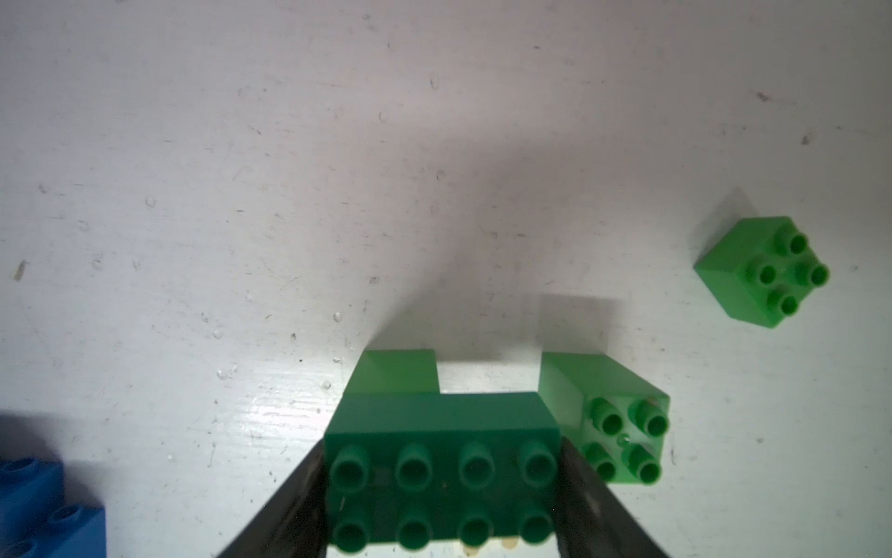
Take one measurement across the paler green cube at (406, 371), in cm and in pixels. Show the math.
True size ~ 3.1 cm
Opposite edges: (353, 373), (437, 370)
Size in pixels = sqrt((437 - 353)**2 + (373 - 370)**2) = 84 px
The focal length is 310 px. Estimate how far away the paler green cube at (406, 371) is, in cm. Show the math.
Depth = focal length * true size / size in pixels = 310 * 3.1 / 84 = 11.4 cm
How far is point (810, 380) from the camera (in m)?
0.157
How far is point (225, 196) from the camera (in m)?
0.123
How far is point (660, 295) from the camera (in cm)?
14.6
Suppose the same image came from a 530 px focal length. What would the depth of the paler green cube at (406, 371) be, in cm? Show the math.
Depth = focal length * true size / size in pixels = 530 * 3.1 / 84 = 19.6 cm
